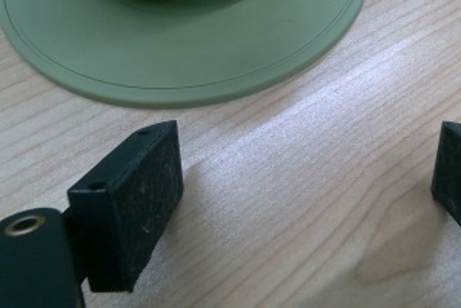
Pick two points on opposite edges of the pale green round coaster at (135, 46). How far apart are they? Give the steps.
Real size ~ 13.5 cm
Opposite edges: (0, 23), (351, 23)
Apparent size = 351 - 0 = 351 px
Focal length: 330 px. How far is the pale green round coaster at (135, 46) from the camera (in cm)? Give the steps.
Depth = focal length * real size / apparent size = 330 * 13.5 / 351 = 12.7 cm
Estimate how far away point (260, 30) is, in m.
0.12
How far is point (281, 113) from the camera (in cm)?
11.4
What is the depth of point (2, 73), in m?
0.12
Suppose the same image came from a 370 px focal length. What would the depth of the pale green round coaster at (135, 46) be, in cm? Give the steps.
Depth = focal length * real size / apparent size = 370 * 13.5 / 351 = 14.2 cm
